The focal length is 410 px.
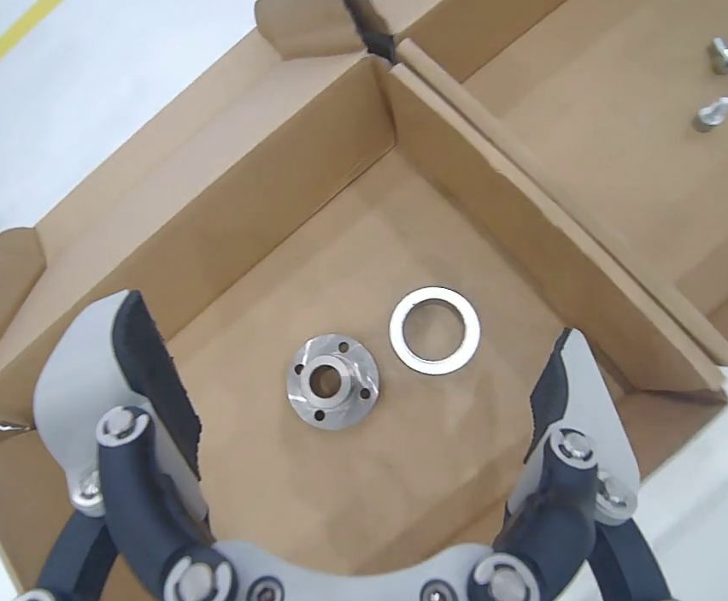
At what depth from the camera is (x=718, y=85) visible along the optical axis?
0.794 feet

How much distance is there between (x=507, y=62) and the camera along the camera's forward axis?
0.874ft

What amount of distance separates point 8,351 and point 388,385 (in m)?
0.223

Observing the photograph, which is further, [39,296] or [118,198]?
[118,198]

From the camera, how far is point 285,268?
0.868ft

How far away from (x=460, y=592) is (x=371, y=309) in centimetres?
19.5

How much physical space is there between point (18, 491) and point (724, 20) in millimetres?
515

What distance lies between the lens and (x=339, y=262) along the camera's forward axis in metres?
0.259

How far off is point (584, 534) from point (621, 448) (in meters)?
0.025

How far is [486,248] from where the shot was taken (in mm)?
244

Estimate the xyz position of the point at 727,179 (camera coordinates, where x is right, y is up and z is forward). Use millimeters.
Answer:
(210, 70, 231)

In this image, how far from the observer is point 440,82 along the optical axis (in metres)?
0.199

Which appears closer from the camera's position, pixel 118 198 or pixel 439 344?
pixel 439 344

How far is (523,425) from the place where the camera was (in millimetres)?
223

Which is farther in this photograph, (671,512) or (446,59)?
(446,59)

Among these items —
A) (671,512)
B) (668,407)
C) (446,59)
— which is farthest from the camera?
(446,59)

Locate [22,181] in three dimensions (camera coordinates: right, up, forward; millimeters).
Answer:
(-1051, 368, 1193)

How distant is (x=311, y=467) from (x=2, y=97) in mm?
1745

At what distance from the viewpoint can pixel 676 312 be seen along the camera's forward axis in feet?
0.531

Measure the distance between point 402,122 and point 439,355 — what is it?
13.6 centimetres

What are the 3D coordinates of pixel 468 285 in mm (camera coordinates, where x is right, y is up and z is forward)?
(61, 9, 242)

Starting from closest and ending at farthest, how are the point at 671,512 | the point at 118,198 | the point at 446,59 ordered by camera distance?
the point at 671,512 → the point at 446,59 → the point at 118,198

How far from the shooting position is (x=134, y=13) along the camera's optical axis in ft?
4.086
